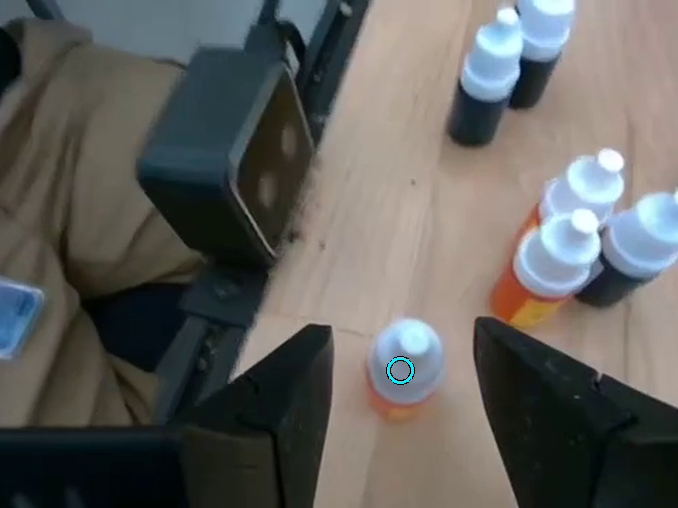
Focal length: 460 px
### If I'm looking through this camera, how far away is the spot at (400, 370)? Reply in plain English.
Somewhere near 9.5 cm.

